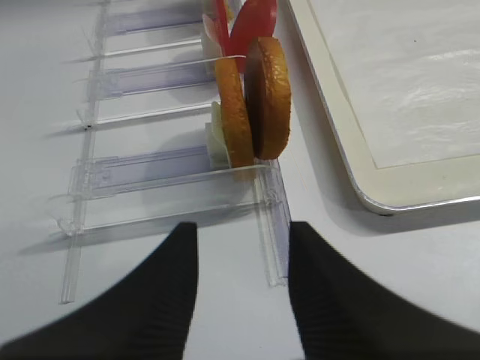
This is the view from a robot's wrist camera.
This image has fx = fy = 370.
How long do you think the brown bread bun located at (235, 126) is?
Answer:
8.1 cm
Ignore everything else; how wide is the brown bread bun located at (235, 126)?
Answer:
1.8 cm
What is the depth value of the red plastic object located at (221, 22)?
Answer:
35.3 cm
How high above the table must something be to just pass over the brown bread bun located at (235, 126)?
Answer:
10.0 cm
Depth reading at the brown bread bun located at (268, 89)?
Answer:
24.1 cm
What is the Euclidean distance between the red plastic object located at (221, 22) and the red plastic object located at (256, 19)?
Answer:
3.5 cm
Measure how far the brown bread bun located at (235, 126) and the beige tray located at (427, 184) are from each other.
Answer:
17.6 cm
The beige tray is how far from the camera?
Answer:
31.1 cm
